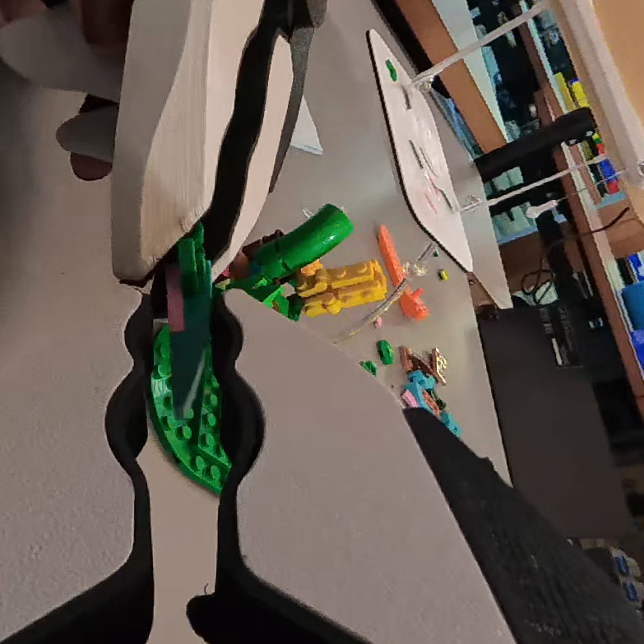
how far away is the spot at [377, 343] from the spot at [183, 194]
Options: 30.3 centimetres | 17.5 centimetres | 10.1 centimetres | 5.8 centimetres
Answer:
30.3 centimetres
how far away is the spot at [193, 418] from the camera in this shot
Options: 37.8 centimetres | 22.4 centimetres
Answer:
22.4 centimetres
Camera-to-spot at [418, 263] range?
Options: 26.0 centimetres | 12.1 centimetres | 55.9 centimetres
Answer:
55.9 centimetres
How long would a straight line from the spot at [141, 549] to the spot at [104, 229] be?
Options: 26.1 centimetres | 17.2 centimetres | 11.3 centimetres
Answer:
17.2 centimetres
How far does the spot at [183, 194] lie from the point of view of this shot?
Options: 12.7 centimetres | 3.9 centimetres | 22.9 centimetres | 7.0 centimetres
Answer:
12.7 centimetres
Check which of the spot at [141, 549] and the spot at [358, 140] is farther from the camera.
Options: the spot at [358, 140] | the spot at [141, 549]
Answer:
the spot at [358, 140]
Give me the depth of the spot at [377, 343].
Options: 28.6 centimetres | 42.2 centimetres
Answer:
42.2 centimetres
